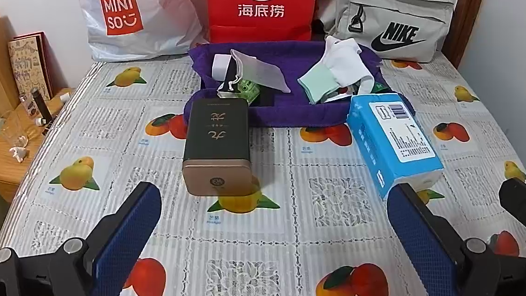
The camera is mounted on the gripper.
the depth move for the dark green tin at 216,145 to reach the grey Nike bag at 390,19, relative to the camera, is farther
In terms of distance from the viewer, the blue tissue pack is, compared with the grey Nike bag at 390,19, closer.
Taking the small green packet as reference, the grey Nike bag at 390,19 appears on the right side in the photo.
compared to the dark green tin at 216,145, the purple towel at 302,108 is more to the right in this shot.
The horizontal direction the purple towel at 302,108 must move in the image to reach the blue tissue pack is right.
